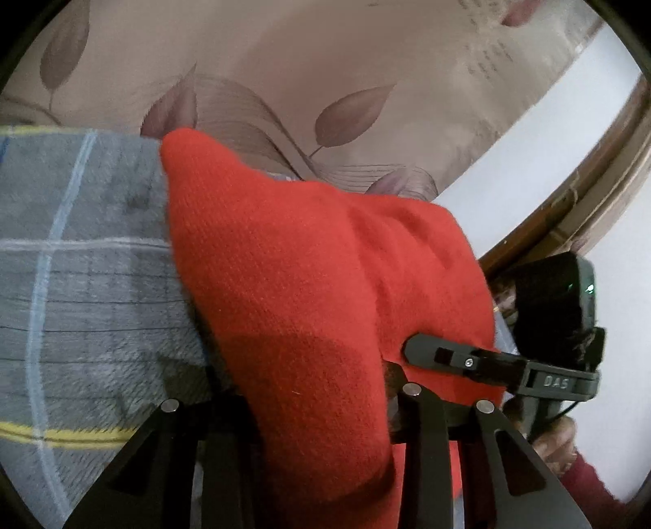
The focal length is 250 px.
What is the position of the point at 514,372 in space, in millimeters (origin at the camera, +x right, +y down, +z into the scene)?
(97, 52, 93)

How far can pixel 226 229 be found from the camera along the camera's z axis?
0.08 m

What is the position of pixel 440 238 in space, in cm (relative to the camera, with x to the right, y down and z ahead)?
(7.7, -2.2, 15.3)

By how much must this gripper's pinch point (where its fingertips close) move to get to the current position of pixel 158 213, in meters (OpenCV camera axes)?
(-0.113, -0.075, 0.007)

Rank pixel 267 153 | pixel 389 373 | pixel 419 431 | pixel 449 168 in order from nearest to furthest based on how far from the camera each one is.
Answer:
pixel 419 431 < pixel 389 373 < pixel 267 153 < pixel 449 168

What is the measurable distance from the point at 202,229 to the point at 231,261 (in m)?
0.02

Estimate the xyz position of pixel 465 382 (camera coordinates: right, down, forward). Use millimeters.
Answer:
(83, 66, 122)

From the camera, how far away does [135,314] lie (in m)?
0.10

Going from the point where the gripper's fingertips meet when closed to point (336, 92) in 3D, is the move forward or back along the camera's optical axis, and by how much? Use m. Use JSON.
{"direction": "forward", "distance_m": 0.041}

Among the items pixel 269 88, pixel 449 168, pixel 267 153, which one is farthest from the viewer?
pixel 449 168

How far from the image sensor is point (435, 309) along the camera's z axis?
0.13 metres

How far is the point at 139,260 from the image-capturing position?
117 millimetres

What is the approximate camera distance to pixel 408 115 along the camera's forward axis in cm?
21.2

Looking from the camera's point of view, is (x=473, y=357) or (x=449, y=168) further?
(x=449, y=168)

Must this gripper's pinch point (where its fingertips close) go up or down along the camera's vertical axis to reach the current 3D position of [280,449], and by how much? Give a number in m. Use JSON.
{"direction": "down", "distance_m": 0.018}

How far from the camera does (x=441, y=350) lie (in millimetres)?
118

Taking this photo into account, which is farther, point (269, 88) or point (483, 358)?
point (269, 88)

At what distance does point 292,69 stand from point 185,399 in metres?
0.23

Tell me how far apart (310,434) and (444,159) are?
1.179ft

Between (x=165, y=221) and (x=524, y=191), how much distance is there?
0.71m

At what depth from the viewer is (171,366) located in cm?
10.0

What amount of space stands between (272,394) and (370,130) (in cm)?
24.3

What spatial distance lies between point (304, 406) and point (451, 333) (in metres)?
0.11

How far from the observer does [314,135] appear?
21.1 cm

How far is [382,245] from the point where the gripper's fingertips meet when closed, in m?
0.06

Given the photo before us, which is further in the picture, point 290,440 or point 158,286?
point 158,286

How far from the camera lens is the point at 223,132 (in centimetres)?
18.1
